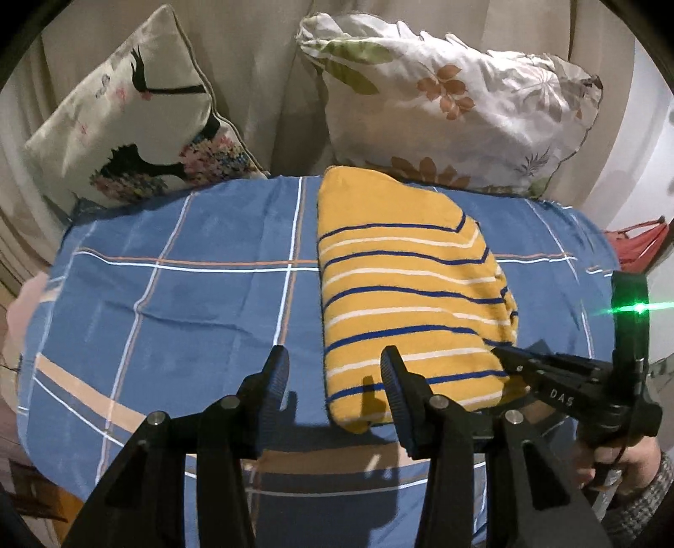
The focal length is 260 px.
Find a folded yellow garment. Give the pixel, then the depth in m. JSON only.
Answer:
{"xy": [403, 304], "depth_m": 0.202}

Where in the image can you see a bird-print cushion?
(134, 126)

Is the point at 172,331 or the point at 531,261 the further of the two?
the point at 531,261

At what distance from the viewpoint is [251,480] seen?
164 mm

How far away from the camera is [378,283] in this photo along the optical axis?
214mm

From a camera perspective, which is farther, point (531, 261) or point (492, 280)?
point (531, 261)

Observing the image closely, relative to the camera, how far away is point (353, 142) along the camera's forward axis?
0.346 meters

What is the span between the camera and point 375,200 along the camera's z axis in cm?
28.6

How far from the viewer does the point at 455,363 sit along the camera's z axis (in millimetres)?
175

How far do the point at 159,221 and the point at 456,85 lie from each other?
46.0 cm

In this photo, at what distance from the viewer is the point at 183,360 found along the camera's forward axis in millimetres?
220

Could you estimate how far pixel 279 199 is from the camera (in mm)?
345

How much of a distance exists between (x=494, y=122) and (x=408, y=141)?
0.136 m

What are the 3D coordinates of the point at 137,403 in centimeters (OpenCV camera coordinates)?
(-21.0, 12.7, 18.8)

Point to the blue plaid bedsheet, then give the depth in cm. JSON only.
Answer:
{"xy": [189, 304], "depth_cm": 25.4}

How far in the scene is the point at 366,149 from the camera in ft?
1.160

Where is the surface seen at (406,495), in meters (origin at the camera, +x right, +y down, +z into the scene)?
(0.060, 0.183, 0.161)

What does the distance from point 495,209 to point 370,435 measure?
38.8 centimetres

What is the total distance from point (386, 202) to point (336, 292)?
135 mm

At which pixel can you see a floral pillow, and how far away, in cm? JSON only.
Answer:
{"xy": [454, 100], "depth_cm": 24.8}

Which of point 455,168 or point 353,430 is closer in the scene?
point 353,430
